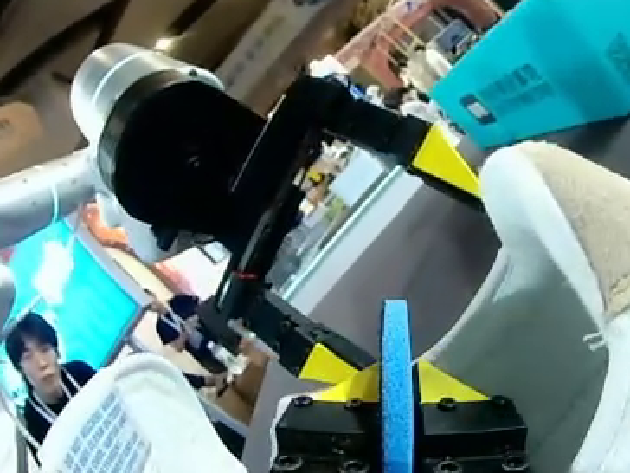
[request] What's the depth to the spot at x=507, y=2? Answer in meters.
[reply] roughly 4.58 meters
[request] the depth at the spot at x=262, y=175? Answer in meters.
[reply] roughly 0.18 meters
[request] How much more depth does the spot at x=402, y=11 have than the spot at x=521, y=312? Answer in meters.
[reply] roughly 5.36 meters
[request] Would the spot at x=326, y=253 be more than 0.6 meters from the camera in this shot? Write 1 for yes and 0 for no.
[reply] 1
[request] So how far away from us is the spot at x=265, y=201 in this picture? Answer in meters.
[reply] roughly 0.18 meters
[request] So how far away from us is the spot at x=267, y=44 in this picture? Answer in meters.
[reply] roughly 5.98 meters
